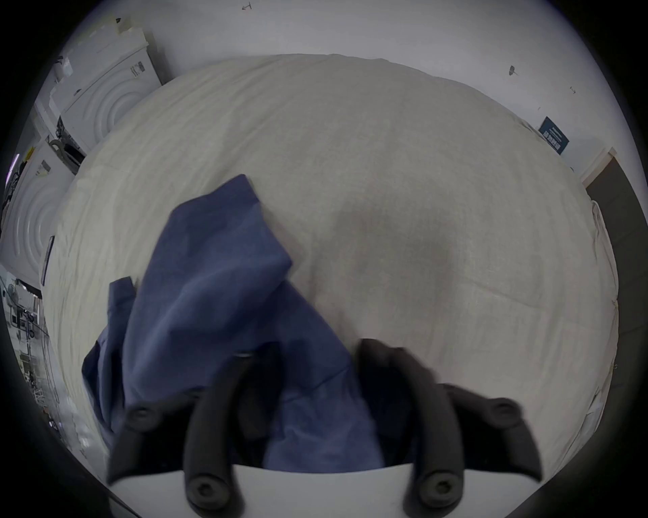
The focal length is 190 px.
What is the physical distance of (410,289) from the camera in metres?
0.118

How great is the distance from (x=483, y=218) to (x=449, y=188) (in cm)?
4.5

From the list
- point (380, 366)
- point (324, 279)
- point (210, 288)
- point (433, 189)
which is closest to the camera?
point (380, 366)

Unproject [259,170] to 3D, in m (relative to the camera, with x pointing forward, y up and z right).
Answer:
(0.153, 0.079, -0.057)

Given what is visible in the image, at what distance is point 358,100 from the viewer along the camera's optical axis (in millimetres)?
208

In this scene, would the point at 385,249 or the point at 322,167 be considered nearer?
the point at 385,249

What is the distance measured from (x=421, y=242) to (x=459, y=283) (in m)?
0.043

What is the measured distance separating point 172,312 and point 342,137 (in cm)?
20.9

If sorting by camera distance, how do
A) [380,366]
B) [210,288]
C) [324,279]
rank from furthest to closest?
[324,279] → [210,288] → [380,366]

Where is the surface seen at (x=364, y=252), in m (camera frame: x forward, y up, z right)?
(0.127, 0.005, 0.027)

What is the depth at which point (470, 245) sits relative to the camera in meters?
0.129

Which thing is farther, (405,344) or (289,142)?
(289,142)

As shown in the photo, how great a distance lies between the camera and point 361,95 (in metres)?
0.216

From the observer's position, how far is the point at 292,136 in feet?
0.559

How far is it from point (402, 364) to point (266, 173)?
16.7cm

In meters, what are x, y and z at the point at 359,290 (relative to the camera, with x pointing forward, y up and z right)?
(0.119, -0.019, 0.023)

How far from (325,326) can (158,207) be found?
0.198 meters

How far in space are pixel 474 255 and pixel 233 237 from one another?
0.189 m

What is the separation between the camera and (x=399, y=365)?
2.70 inches

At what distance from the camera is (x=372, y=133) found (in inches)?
6.86

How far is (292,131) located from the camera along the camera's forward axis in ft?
0.572

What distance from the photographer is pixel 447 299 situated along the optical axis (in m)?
0.116
